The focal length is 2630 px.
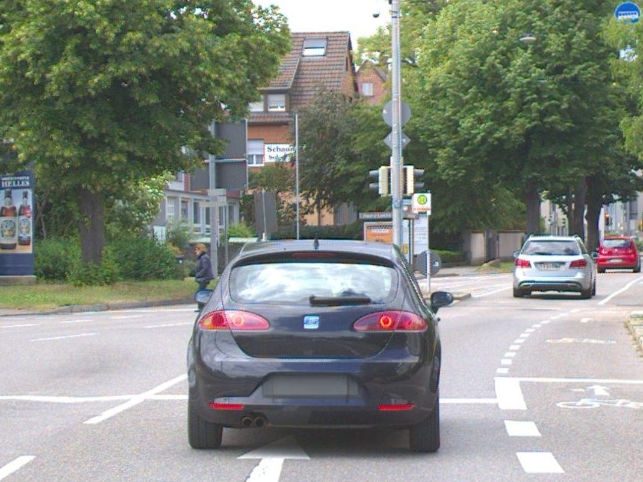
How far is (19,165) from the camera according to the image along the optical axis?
70001 millimetres

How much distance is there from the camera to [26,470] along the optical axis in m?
16.6

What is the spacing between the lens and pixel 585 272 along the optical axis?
2382 inches

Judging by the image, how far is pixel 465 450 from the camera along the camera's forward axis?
1836 centimetres

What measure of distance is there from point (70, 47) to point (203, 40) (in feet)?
10.8

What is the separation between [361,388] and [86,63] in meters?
48.4

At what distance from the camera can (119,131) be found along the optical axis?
65.9 m

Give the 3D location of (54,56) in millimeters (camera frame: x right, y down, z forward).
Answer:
(-6587, -4516, 64795)

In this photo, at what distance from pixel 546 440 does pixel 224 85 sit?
4771 cm

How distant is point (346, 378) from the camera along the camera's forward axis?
16.8 m

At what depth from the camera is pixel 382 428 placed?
16.9 meters

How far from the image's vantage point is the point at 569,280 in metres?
60.4

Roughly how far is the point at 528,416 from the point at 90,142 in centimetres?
4484

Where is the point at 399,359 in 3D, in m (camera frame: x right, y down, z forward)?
(0.51, 0.76, 16.98)

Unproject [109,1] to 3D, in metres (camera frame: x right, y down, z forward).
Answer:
(-5.16, -5.83, 64.32)

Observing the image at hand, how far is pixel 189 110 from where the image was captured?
6696 centimetres
